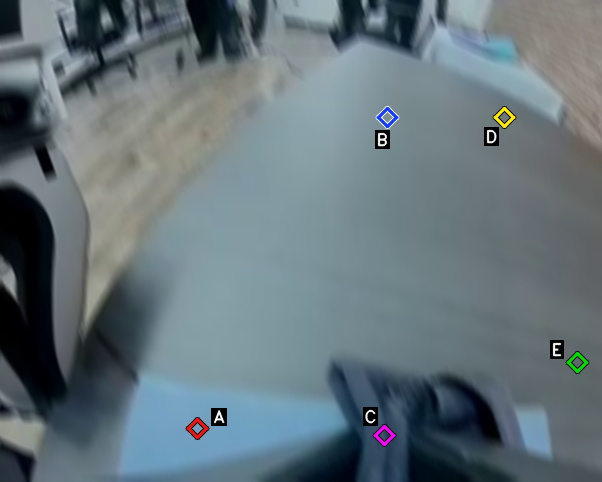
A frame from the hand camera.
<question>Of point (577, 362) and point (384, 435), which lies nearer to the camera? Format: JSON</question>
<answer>{"result": "point (384, 435)"}</answer>
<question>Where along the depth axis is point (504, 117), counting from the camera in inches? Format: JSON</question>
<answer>{"result_in": 15.6}</answer>
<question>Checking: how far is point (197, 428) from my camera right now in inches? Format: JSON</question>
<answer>{"result_in": 4.1}</answer>
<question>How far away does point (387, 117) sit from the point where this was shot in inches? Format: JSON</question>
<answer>{"result_in": 12.3}</answer>
